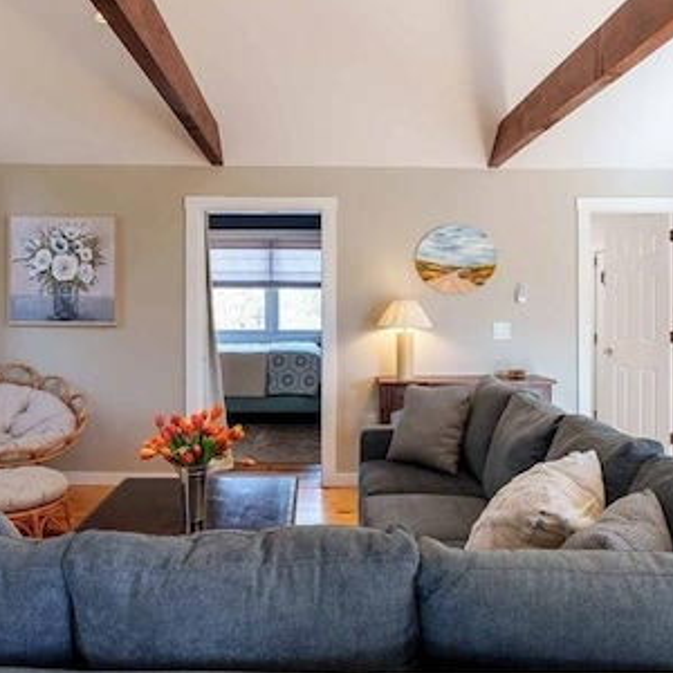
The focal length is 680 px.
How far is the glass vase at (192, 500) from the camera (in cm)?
263.9
